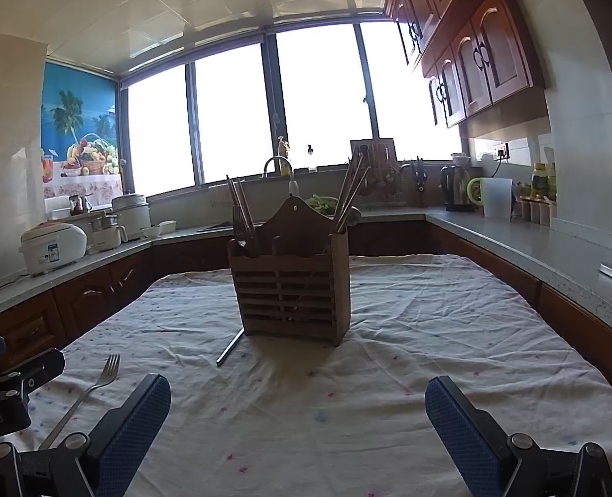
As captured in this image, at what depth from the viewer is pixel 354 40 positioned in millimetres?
1899

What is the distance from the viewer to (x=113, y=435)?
60mm

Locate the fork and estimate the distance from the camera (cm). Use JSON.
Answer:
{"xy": [108, 373], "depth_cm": 32.3}

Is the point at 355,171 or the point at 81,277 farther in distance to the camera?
the point at 81,277

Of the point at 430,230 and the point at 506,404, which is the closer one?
the point at 506,404

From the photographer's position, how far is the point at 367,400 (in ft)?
0.84

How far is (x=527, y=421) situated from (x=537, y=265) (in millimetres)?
368

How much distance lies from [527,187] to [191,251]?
165.9 cm

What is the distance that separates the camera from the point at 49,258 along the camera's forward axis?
1.03 meters

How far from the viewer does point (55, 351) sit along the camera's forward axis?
0.14m

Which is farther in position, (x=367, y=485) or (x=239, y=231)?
(x=239, y=231)

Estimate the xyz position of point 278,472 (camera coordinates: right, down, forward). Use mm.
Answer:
(-20, 163, 180)

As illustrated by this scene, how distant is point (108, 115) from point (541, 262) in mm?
2843

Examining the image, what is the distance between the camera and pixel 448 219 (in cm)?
109.0

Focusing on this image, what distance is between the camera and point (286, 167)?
6.353ft

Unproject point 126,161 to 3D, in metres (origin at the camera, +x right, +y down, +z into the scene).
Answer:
(-1.510, -0.789, 2.236)

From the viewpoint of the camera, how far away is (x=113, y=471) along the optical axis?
0.173 feet

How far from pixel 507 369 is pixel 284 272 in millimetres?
288
